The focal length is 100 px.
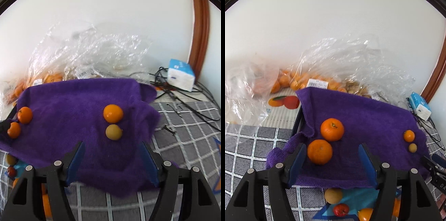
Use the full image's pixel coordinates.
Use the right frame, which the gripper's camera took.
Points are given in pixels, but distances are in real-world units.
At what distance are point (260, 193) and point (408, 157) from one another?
286 mm

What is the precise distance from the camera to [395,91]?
359 mm

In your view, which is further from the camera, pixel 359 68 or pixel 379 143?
pixel 359 68

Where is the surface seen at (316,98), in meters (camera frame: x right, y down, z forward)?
(-0.044, -0.029, 0.242)

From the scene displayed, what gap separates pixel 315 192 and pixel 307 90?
8.03 inches

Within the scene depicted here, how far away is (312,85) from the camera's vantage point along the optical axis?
270 millimetres

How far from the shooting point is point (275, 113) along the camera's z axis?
20.9cm

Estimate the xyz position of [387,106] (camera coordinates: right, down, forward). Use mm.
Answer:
(153, -15, 278)

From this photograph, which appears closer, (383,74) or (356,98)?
(356,98)

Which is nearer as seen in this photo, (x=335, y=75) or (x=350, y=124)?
(x=350, y=124)

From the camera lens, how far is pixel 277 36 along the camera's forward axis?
0.776ft

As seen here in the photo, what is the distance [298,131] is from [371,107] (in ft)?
0.66

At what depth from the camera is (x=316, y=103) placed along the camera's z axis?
239mm

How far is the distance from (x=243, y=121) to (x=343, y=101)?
239mm

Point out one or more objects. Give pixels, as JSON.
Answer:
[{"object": "clear plastic bags", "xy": [351, 56]}, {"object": "white wall", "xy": [317, 25]}]

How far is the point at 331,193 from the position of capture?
10.7cm

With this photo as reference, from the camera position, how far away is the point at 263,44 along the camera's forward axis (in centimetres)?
23.9

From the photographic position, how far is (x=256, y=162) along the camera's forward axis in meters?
0.12
